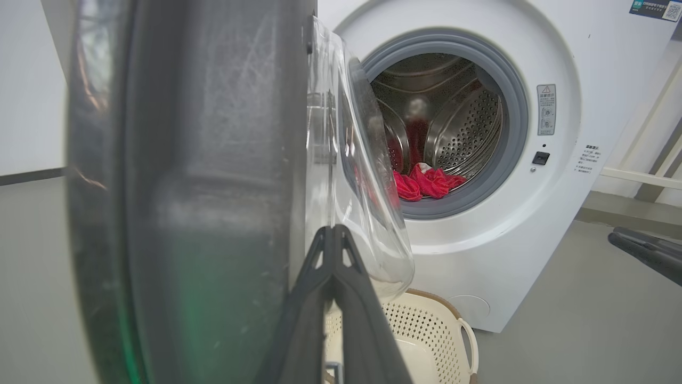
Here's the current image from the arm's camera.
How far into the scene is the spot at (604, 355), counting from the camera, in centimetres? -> Along the camera's viewing axis, the spot at (604, 355) is 58.2 centimetres out.
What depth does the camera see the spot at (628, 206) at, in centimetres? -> From where the picture was taken, the spot at (628, 206) is about 111.4 centimetres away.
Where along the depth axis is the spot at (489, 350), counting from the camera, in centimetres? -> In camera coordinates, the spot at (489, 350) has a depth of 58.6 centimetres.
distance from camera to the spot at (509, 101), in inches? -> The depth of the spot at (509, 101) is 15.8 inches.
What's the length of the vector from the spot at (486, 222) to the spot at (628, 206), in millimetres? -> As the crow flies, the spot at (486, 222) to the spot at (628, 206) is 1199 millimetres.
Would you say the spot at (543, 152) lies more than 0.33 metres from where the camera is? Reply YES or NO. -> YES
